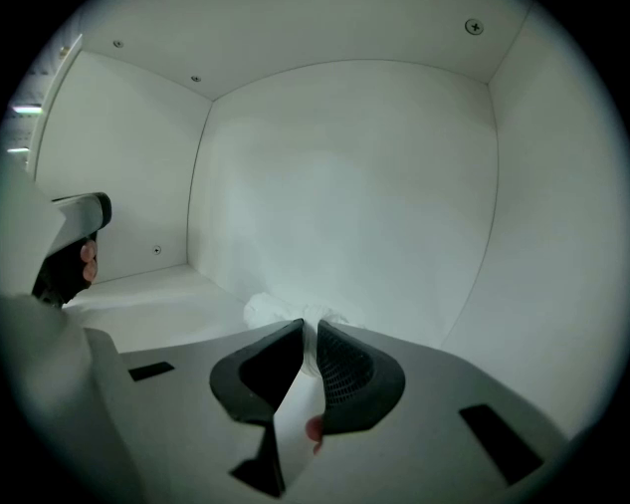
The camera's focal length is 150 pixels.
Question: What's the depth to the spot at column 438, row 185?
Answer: It's roughly 9.3 centimetres from the lens.

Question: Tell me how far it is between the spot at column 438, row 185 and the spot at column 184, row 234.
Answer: Around 35.1 centimetres.

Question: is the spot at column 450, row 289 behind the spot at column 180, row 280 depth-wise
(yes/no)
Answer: No.

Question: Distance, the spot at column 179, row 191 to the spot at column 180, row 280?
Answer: 14.4 centimetres or so.

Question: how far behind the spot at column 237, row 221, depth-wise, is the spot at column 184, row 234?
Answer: It's 4.7 centimetres farther away.

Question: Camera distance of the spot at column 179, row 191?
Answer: 18.5 centimetres from the camera.

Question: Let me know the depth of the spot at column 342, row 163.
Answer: Its depth is about 11.7 centimetres.

